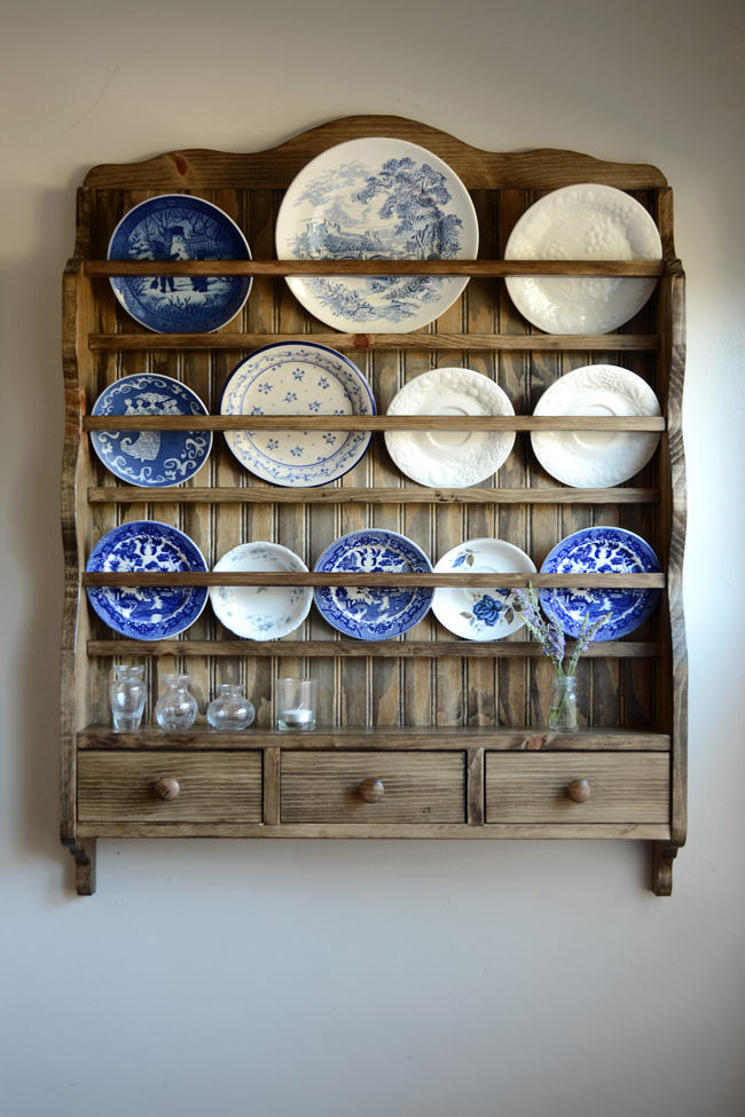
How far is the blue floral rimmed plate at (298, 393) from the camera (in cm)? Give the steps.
Edge pixels: (219, 409), (375, 409)
Actual size ~ 29.8 cm
Size in pixels = 375 - 219 = 156 px
Focal length ~ 820 px
Distance = focal length * actual size / size in pixels = 820 * 29.8 / 156 = 156.6 cm
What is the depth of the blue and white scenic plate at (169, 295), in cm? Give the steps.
Edge pixels: (107, 257), (250, 257)
Actual size ~ 27.2 cm
Size in pixels = 250 - 107 = 143 px
Distance = focal length * actual size / size in pixels = 820 * 27.2 / 143 = 156.0 cm
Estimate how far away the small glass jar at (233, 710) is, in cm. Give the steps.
Edge pixels: (206, 711), (255, 711)
Actual size ~ 9.0 cm
Size in pixels = 255 - 206 = 49 px
Distance = focal length * actual size / size in pixels = 820 * 9.0 / 49 = 150.6 cm
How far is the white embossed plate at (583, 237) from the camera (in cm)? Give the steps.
Edge pixels: (505, 258), (662, 258)
Actual size ~ 29.7 cm
Size in pixels = 662 - 505 = 157 px
Distance = focal length * actual size / size in pixels = 820 * 29.7 / 157 = 155.1 cm
